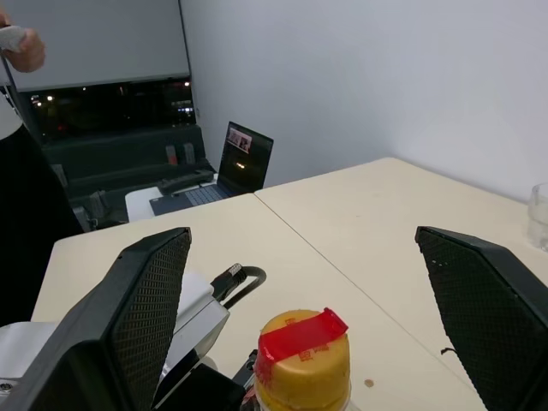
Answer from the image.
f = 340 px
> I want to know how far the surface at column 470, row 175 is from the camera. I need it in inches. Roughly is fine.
27
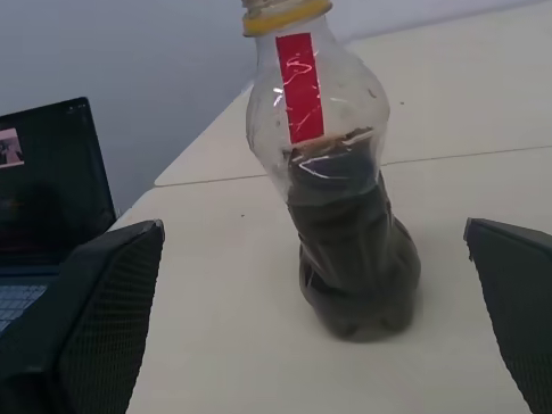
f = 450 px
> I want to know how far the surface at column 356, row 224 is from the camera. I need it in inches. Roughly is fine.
6
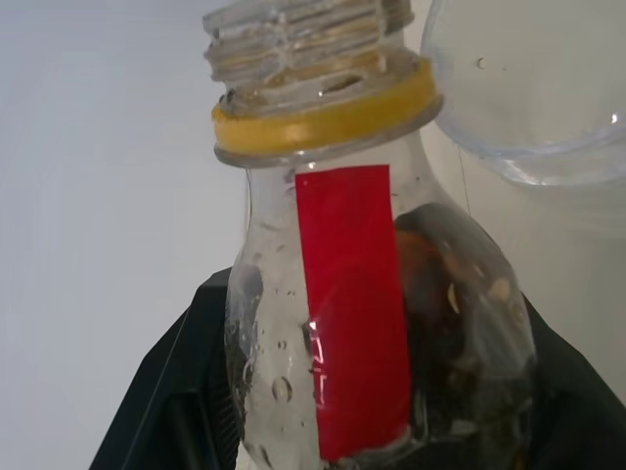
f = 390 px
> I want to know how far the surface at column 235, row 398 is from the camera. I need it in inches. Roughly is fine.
3
